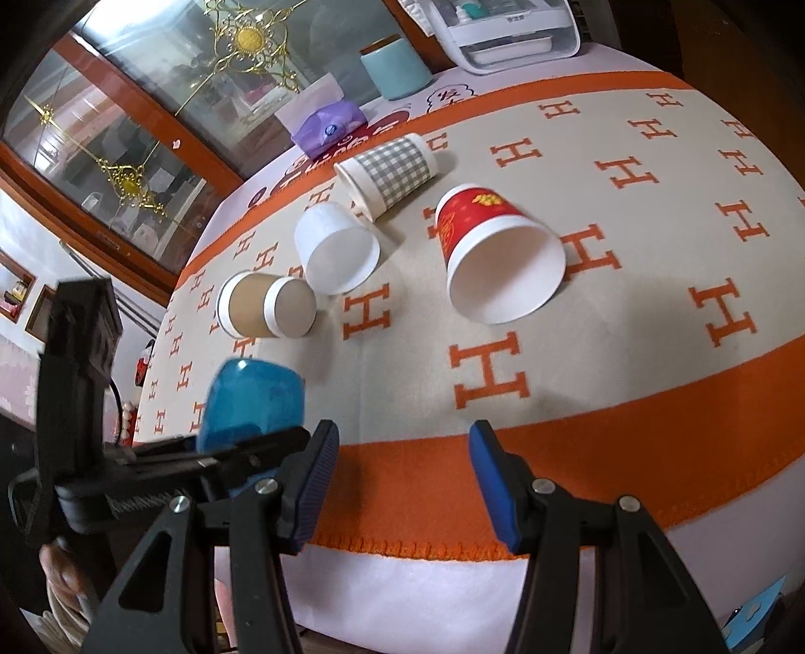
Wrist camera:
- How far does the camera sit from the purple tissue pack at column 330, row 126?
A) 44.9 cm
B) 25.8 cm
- A) 44.9 cm
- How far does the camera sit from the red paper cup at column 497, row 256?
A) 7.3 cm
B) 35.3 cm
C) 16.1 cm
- C) 16.1 cm
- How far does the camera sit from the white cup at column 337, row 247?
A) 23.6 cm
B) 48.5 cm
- A) 23.6 cm
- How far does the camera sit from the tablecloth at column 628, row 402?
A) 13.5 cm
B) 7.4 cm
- A) 13.5 cm
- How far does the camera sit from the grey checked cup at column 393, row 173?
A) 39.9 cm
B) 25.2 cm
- B) 25.2 cm
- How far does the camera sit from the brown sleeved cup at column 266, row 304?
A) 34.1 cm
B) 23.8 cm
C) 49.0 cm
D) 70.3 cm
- B) 23.8 cm
